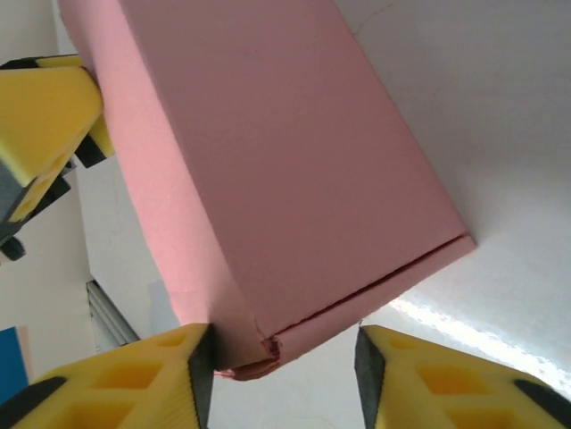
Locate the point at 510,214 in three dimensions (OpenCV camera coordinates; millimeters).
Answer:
(81, 0, 123)

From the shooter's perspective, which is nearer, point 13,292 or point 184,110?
point 184,110

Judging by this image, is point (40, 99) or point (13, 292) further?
point (13, 292)

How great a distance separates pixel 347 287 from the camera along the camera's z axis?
0.09m

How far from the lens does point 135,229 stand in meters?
0.43

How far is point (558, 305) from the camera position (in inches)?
4.63

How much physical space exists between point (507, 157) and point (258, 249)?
0.314 ft

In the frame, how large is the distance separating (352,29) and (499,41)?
0.06 metres

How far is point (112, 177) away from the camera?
456 mm

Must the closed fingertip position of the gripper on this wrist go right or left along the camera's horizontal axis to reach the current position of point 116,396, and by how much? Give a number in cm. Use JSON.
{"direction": "left", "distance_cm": 2.9}

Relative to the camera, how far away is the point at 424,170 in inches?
5.29

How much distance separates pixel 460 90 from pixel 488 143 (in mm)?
22

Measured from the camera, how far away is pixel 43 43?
567 millimetres

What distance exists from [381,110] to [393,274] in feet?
0.21

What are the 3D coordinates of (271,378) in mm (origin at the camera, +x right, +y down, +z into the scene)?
(-9, 122, 260)

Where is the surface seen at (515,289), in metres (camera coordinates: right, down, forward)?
(0.085, 0.027, 0.127)

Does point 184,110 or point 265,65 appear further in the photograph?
point 265,65

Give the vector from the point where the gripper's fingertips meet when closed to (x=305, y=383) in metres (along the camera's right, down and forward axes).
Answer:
(0.013, 0.078, 0.136)

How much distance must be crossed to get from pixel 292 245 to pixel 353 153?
0.143 feet

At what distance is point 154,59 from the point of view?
94 mm

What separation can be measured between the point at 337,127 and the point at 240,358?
0.08m

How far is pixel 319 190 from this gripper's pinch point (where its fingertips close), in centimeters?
4.2

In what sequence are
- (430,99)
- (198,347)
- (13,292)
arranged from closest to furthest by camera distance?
(198,347)
(430,99)
(13,292)

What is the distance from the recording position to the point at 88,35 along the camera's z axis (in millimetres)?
125

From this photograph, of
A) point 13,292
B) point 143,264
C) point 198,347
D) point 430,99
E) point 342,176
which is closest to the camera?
point 198,347

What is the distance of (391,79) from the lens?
0.15m

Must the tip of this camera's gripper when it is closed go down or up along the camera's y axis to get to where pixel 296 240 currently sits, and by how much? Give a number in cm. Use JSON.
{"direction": "up", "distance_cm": 2.7}
